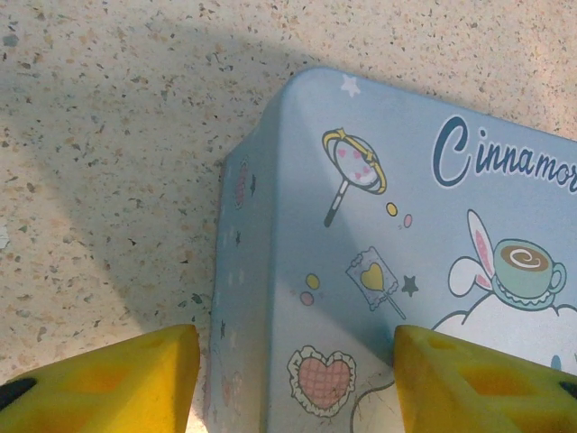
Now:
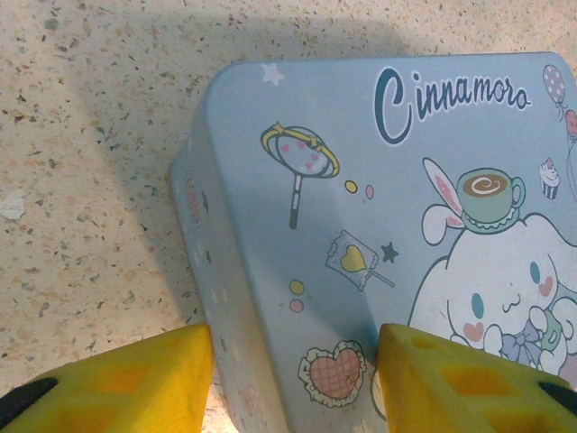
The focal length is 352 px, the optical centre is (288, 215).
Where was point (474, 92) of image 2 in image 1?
moved
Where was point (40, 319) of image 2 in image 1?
[38, 344]
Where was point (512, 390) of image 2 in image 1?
on the gripper
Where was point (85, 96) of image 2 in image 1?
[56, 114]
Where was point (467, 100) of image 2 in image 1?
moved
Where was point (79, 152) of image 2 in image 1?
[57, 172]
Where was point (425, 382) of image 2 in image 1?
on the gripper
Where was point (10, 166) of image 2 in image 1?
out of view
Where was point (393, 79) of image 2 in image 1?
moved
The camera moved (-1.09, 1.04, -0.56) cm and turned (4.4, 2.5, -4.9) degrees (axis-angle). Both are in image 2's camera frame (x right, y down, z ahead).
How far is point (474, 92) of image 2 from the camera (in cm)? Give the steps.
Match in image 1: it moved, so can't triangulate
Depth ≈ 12.0 cm
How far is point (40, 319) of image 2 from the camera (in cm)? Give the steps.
Match in image 1: (38, 344)
Lens distortion: small
Without the rotation = (38, 344) rotated by (-4.4, -2.5, 4.9) degrees = (-6, 356)
Shift in x = -6 - 40 = -46 px
Pixels from centre = -6 - 288 = -294 px
Depth = (focal length * move right - pixels from centre * move ahead) / shift = (352 * (-1.09) - (-294) * (-0.56)) / (-46) = (-383.68 - 164.64) / (-46) = -548.32 / (-46) = 11.9 cm
